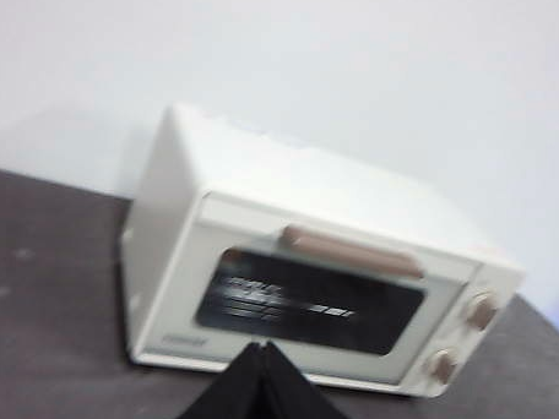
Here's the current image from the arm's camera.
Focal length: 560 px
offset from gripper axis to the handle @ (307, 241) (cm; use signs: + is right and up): [+3.6, -7.8]
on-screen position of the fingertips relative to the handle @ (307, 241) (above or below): below
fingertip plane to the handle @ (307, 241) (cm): 30.9
